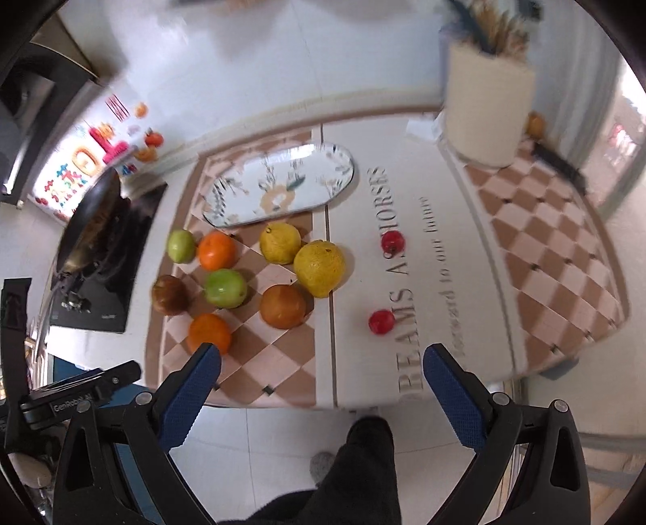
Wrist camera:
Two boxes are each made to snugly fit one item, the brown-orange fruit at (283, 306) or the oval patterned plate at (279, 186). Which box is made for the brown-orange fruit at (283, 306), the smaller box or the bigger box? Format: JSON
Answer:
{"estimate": "the smaller box"}
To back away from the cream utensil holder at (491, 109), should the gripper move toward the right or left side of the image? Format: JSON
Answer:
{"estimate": "left"}
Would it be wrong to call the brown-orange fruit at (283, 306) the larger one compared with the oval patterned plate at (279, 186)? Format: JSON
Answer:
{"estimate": "yes"}
